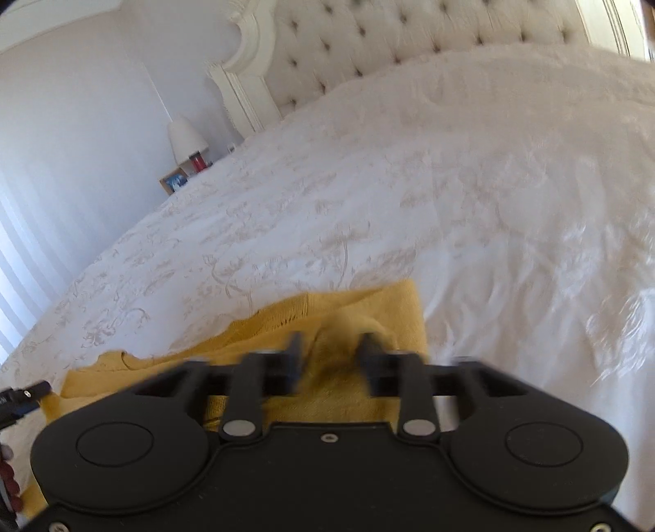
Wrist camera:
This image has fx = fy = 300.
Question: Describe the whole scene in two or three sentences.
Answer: This is a bedroom seen at a tilt, with a large bed that has a cream tufted headboard and a shiny, pale patterned cover. A mustard-yellow knit garment lies on the near part of the bed, at the fingers of a black gripper, and part of another black device and some fingertips show at the left edge. In the background, a white lamp and a small framed picture stand beside the bed near a pale striped wall.

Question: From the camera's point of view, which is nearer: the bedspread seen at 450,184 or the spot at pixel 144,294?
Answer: The bedspread seen at 450,184.

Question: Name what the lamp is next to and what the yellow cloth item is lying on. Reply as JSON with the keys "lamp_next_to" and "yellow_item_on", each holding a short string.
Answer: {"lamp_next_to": "bed", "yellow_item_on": "bed"}

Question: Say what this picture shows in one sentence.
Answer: A black gripper is at a mustard-yellow knit garment lying on a bed with a pale, floral-patterned cover.

